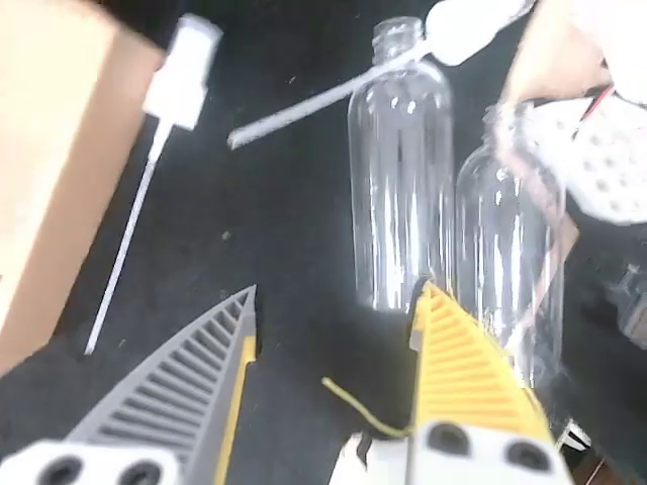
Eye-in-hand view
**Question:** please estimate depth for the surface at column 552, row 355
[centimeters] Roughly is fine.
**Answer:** Roughly 22 cm from the viewpoint.

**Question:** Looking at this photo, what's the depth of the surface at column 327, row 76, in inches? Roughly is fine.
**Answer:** Approximately 9 in.

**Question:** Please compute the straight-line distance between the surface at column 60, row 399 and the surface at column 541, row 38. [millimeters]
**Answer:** Looks like 304 mm.

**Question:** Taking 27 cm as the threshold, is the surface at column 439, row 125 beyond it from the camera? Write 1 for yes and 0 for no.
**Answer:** 0

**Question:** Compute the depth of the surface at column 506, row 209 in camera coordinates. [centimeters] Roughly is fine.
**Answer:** That's 21 cm.

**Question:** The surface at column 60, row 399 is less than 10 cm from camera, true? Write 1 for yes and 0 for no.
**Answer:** 0

